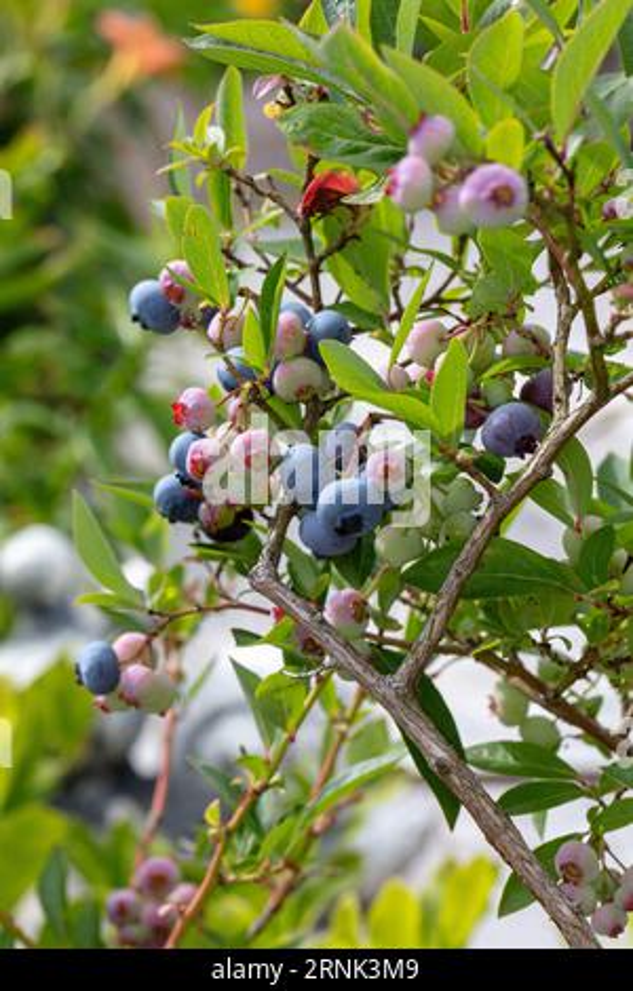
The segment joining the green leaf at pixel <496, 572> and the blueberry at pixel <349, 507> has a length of 49 mm.
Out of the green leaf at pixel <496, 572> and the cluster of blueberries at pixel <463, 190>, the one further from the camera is the green leaf.
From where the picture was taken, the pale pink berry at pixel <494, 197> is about 521 mm away.
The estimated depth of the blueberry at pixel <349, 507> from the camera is 587 mm.
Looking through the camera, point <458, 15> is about 636 mm away.
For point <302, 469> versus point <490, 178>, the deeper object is point <302, 469>.
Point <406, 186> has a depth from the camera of 526 mm.
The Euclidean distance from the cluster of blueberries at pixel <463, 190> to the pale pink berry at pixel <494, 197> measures 7 mm.
